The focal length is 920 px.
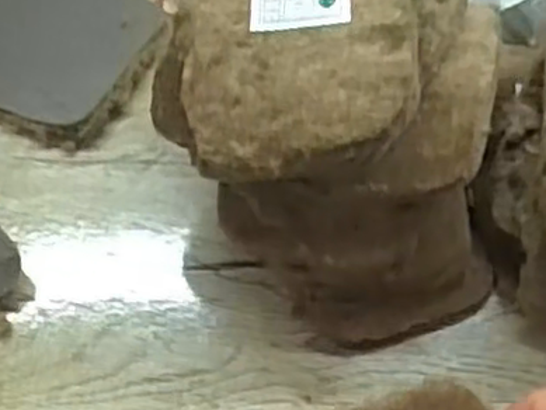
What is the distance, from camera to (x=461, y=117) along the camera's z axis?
1.211ft

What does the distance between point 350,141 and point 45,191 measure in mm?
176

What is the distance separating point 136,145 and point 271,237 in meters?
0.106

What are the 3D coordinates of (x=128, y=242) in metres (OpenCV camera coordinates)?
(-0.067, 0.017, 0.425)

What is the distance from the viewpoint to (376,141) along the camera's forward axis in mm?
330

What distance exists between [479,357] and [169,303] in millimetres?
138

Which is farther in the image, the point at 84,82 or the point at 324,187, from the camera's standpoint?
the point at 84,82

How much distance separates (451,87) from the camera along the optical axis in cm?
38.3

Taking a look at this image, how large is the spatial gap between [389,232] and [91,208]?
0.487 ft

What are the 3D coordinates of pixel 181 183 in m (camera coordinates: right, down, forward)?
(-0.044, -0.010, 0.444)

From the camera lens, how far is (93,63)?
480mm

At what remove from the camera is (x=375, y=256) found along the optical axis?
37.6 cm

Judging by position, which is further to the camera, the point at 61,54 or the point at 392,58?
the point at 61,54

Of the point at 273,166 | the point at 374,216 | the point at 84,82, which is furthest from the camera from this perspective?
the point at 84,82

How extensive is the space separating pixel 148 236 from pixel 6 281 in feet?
0.219

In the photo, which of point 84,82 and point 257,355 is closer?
point 257,355

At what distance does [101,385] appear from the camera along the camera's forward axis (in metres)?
0.385

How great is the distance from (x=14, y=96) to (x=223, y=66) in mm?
152

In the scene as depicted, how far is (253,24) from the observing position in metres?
0.373

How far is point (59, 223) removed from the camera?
0.429 metres

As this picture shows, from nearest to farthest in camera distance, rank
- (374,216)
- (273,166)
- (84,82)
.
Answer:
(273,166)
(374,216)
(84,82)

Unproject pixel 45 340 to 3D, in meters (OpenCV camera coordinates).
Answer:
(-0.099, 0.059, 0.396)

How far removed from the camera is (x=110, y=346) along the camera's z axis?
0.396 metres
